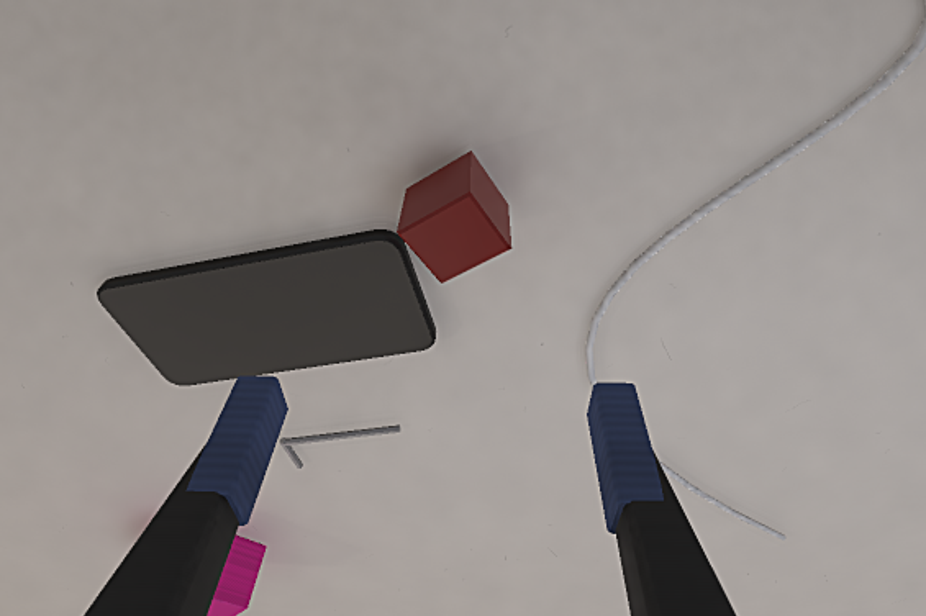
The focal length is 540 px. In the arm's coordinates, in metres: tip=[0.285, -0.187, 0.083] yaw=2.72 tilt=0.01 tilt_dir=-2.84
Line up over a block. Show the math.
Block: pixel (456, 218)
Going straight down, the gripper lands at: (451, 211)
Offset right in the image ≈ 0.002 m
Offset up in the image ≈ -0.002 m
Image right, in the arm's axes = (cos(yaw), sin(yaw)) = (cos(2.72), sin(2.72)) = (-0.912, 0.409)
Image up, in the arm's axes = (-sin(yaw), cos(yaw)) = (-0.409, -0.912)
Move = offset right × image right + offset up × image up = 0.002 × (-0.912, 0.409) + (-0.002) × (-0.409, -0.912) = (-0.001, 0.003) m
New position = tip + move = (0.285, -0.187) + (-0.001, 0.003) = (0.284, -0.184) m
Distance to move = √((-0.001)² + 0.003²) = 0.003 m
Lined up before the move (within 0.02 m)? 0.003 < 0.02, so yes
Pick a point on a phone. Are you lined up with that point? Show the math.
Phone: pixel (276, 308)
Going straight down, the gripper lands at: (451, 211)
Offset right in the image ≈ -0.091 m
Offset up in the image ≈ -0.077 m
Image right, in the arm's axes = (cos(yaw), sin(yaw)) = (cos(2.72), sin(2.72)) = (-0.912, 0.409)
Image up, in the arm's axes = (-sin(yaw), cos(yaw)) = (-0.409, -0.912)
Move = offset right × image right + offset up × image up = -0.091 × (-0.912, 0.409) + (-0.077) × (-0.409, -0.912) = (0.114, 0.033) m
New position = tip + move = (0.285, -0.187) + (0.114, 0.033) = (0.399, -0.154) m
Distance to move = √(0.114² + 0.033²) = 0.119 m
Lined up (within 0.02 m)? 0.119 ≥ 0.02, so no
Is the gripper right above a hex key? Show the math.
Hex key: pixel (331, 438)
Going straight down, the gripper lands at: (451, 211)
Offset right in the image ≈ -0.081 m
Offset up in the image ≈ -0.192 m
Image right, in the arm's axes = (cos(yaw), sin(yaw)) = (cos(2.72), sin(2.72)) = (-0.912, 0.409)
Image up, in the arm's axes = (-sin(yaw), cos(yaw)) = (-0.409, -0.912)
Move = offset right × image right + offset up × image up = -0.081 × (-0.912, 0.409) + (-0.192) × (-0.409, -0.912) = (0.152, 0.142) m
New position = tip + move = (0.285, -0.187) + (0.152, 0.142) = (0.437, -0.045) m
Distance to move = √(0.152² + 0.142²) = 0.208 m
Lined up (within 0.02 m)? 0.208 ≥ 0.02, so no
